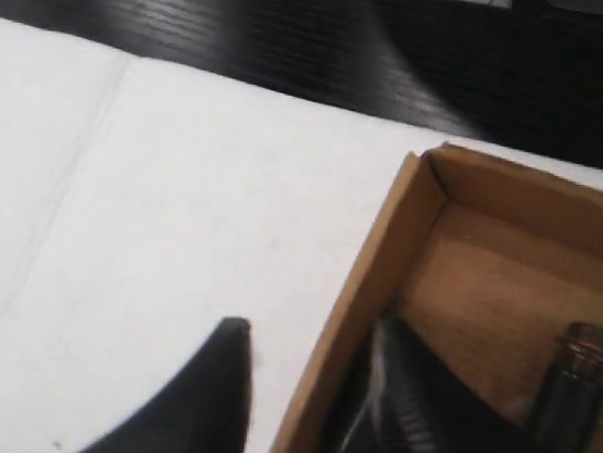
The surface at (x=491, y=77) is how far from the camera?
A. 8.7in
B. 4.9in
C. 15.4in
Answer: A.
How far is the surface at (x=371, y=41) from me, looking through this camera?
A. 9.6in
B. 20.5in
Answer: A.
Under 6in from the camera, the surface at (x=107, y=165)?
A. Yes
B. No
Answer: B.
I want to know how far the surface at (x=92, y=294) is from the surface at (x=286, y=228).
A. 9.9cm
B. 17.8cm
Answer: A.
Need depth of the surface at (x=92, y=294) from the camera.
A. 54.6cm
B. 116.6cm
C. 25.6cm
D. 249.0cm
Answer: C.
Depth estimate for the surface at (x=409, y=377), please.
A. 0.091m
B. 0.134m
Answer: A.
